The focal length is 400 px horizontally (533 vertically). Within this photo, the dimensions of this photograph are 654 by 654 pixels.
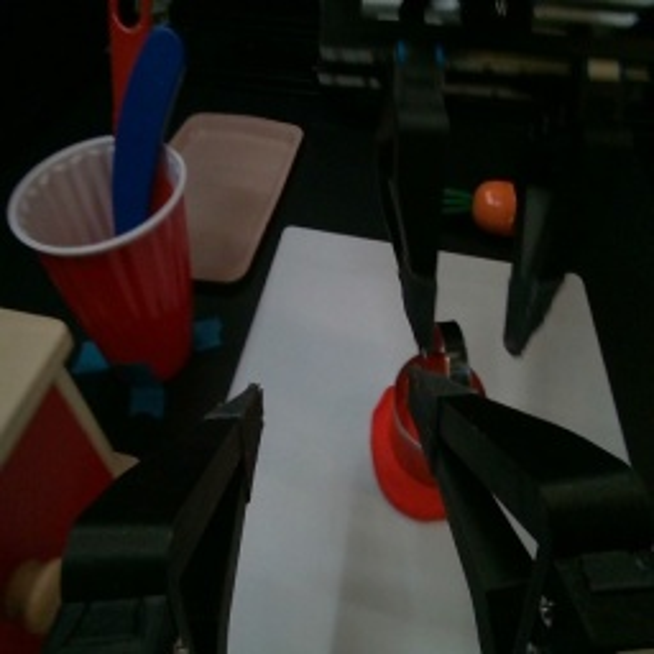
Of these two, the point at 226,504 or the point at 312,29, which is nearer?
the point at 226,504

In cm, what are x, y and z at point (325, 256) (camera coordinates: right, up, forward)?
(-0.1, 4.6, 34.6)

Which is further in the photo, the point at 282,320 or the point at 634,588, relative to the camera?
the point at 282,320

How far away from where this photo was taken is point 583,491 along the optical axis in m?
0.07

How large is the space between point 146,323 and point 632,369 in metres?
0.33

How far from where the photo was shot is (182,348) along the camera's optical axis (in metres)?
0.28

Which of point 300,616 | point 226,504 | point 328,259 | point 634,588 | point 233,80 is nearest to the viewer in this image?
point 634,588

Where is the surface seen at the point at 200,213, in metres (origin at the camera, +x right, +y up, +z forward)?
(-0.122, 0.083, 0.384)

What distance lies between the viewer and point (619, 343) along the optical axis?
0.947 ft

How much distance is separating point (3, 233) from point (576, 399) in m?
0.50

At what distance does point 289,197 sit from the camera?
397mm

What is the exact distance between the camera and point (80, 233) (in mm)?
254

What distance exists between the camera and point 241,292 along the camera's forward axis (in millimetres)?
328

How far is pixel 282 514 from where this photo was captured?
0.23 metres

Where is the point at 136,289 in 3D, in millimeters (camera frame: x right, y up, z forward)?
(-107, 16, 222)

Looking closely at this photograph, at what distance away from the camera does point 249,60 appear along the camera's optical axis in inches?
21.94

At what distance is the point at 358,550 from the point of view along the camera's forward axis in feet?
0.72

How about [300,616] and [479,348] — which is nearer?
[300,616]

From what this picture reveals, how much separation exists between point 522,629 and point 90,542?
3.41 inches

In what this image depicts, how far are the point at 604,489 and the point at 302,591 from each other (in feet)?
0.56

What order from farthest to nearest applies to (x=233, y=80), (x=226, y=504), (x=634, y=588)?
(x=233, y=80) → (x=226, y=504) → (x=634, y=588)

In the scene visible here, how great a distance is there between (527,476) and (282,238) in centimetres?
30.5

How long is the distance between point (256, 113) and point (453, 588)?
0.44m
